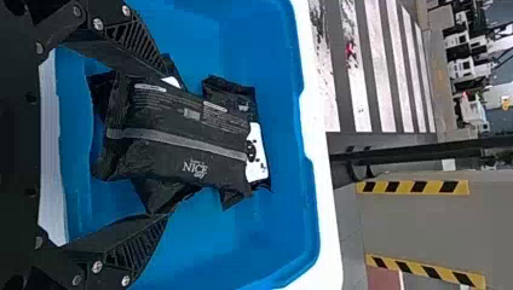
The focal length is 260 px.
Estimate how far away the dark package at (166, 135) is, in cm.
22.3
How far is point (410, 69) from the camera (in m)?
4.170
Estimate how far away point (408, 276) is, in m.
2.125
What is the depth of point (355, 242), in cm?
212.7
